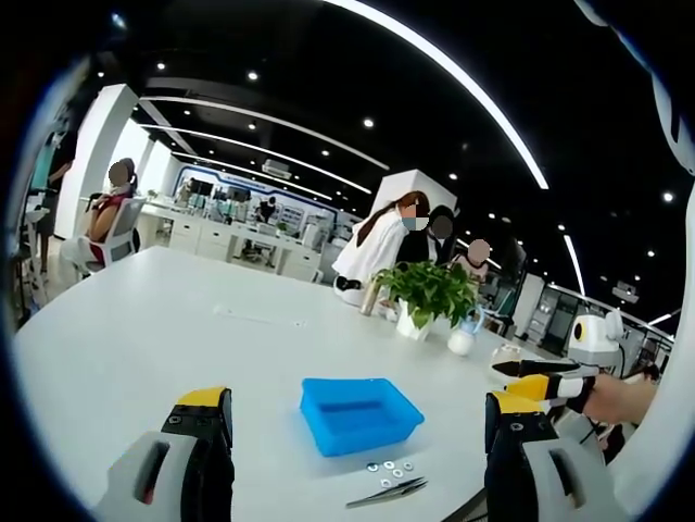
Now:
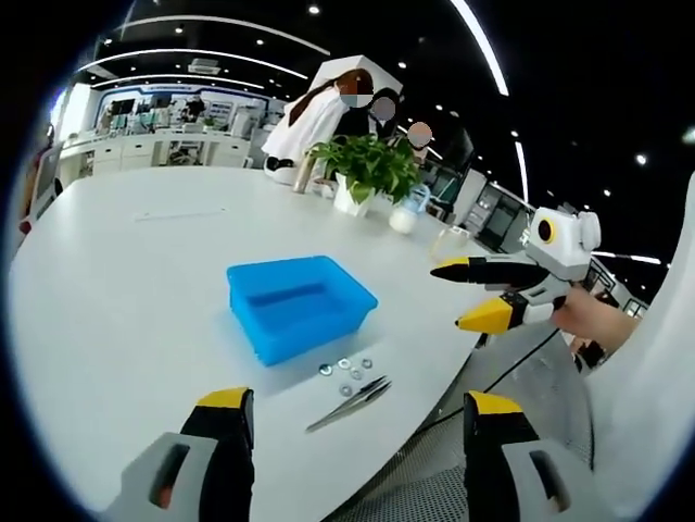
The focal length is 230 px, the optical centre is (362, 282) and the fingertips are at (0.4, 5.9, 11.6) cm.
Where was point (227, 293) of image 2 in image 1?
[299, 397]
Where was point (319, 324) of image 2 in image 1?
[373, 432]
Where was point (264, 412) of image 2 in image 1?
[315, 487]
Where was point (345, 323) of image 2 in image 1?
[395, 434]
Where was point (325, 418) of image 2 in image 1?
[364, 499]
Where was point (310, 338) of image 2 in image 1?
[363, 442]
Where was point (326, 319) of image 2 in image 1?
[379, 429]
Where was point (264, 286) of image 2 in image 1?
[332, 397]
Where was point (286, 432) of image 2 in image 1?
[329, 505]
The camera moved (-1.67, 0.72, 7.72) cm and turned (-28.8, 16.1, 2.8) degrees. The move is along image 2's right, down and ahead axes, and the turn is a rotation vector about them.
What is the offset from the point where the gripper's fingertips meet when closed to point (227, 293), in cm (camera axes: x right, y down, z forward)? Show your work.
Same point in image 1: (299, 397)
Lens distortion: too large to triangulate
Estimated depth ~ 28.2 cm
Right of the camera ~ -18.9 cm
Down from the camera ~ 1.5 cm
Offset = (right, down, depth) - fingertips = (-18.9, 1.5, 28.2) - (0.4, 5.9, 11.6) = (-19.3, -4.4, 16.6) cm
Between the fingers? no
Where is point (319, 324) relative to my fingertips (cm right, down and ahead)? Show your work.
Same point in image 1: (373, 432)
Lens distortion: too large to triangulate
Estimated depth ~ 23.8 cm
Right of the camera ~ -4.5 cm
Down from the camera ~ 4.5 cm
Offset = (right, down, depth) - fingertips = (-4.5, 4.5, 23.8) - (0.4, 5.9, 11.6) = (-4.9, -1.4, 12.2) cm
Between the fingers? no
